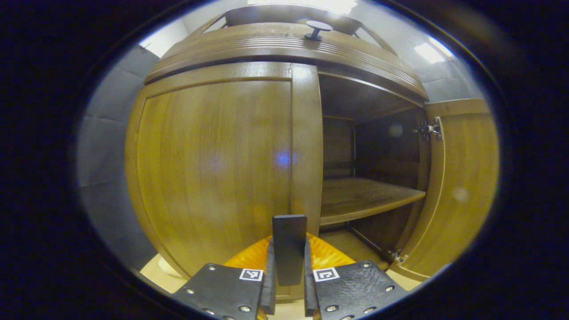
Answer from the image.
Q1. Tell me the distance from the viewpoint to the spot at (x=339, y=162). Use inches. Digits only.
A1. 20.7

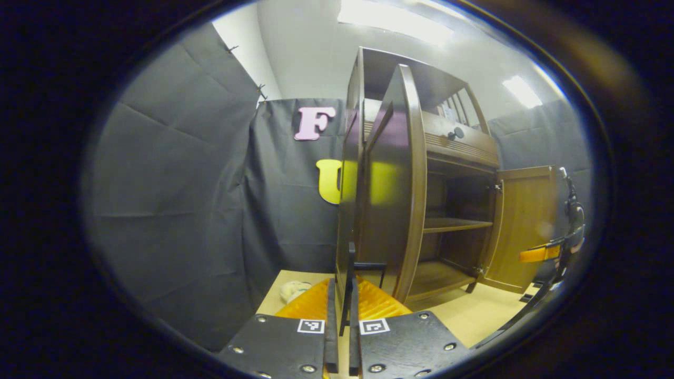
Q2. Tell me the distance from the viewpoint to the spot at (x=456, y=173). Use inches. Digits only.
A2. 26.1

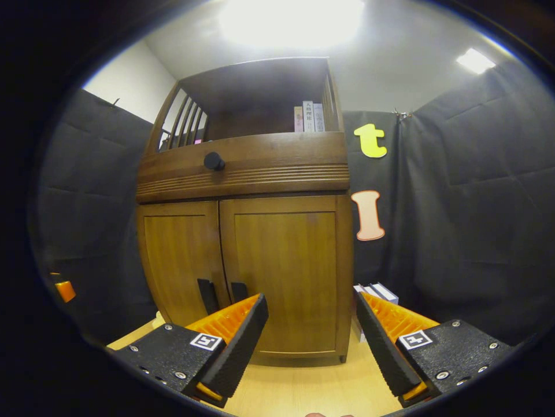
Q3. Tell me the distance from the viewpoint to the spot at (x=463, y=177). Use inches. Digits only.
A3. 16.7

